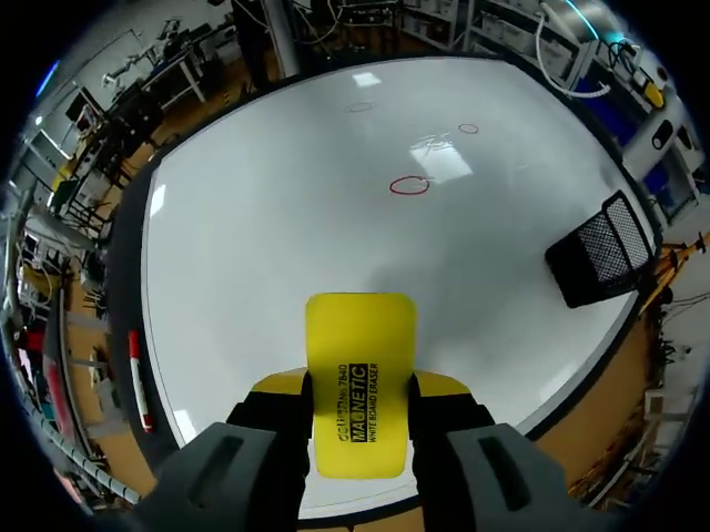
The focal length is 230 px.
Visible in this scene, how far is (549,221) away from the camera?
0.659 ft

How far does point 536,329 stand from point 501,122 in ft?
0.970

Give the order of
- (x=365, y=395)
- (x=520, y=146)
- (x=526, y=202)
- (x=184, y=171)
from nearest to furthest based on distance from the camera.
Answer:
(x=365, y=395) < (x=526, y=202) < (x=520, y=146) < (x=184, y=171)

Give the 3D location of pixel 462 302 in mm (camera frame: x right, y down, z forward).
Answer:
(86, 26, 186)

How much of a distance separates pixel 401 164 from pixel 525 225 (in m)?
0.151

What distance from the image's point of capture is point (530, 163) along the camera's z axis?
226 millimetres

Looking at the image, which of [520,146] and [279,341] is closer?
[279,341]

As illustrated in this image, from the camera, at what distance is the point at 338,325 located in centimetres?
9.6

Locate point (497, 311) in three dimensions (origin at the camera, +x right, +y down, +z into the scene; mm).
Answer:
(121, 36, 180)

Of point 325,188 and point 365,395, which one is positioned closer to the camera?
point 365,395

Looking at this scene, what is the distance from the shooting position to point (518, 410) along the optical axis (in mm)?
150

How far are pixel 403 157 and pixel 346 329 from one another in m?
0.212

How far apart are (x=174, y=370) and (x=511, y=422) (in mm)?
351

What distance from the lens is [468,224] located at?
206 mm

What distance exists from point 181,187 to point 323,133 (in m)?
0.229

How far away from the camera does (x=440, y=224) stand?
20.8 cm

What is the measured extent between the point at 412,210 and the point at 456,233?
4.8 centimetres

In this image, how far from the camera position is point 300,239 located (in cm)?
21.4

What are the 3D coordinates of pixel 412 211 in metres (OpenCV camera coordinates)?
(0.049, -0.057, 0.214)

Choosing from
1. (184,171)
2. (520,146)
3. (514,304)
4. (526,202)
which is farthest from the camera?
(184,171)

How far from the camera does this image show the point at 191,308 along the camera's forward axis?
0.664ft

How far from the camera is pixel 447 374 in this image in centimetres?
17.0

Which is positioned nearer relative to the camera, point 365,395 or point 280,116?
point 365,395
